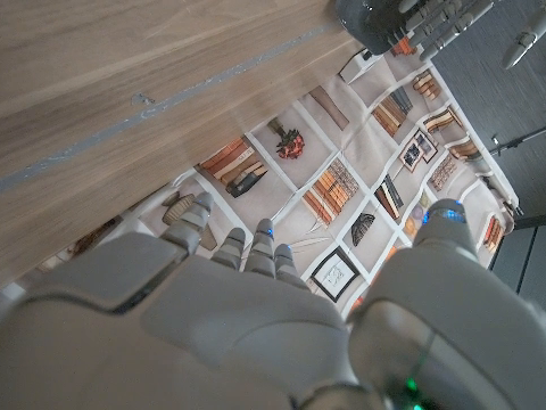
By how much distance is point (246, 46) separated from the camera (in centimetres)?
31.9

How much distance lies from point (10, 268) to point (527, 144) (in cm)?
249.6

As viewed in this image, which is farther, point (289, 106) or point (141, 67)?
point (289, 106)

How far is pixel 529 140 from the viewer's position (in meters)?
1.629

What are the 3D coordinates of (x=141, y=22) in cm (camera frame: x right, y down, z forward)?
(-9.6, -12.3, 19.5)

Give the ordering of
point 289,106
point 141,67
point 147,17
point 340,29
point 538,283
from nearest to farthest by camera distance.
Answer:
point 147,17
point 141,67
point 340,29
point 289,106
point 538,283

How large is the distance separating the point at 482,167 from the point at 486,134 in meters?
1.146

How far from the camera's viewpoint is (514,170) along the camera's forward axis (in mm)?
1762

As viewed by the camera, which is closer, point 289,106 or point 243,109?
point 243,109

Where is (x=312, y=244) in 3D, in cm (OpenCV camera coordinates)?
(10.3, 9.4, 64.6)

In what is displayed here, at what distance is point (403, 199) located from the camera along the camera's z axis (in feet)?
2.611

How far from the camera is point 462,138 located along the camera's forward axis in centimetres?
96.3

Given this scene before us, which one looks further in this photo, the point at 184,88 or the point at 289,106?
the point at 289,106

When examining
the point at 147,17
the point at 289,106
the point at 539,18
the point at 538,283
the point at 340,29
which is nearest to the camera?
the point at 147,17

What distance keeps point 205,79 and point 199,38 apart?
0.066 meters

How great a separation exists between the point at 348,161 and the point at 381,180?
126 millimetres

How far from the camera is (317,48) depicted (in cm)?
50.6

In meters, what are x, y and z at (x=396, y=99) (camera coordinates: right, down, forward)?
(0.448, -0.350, 0.903)

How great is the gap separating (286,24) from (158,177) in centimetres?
31.5

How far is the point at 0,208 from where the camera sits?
25.5 cm

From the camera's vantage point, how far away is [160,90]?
27.6cm

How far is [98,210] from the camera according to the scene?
1.353 feet

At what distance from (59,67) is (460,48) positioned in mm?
2197
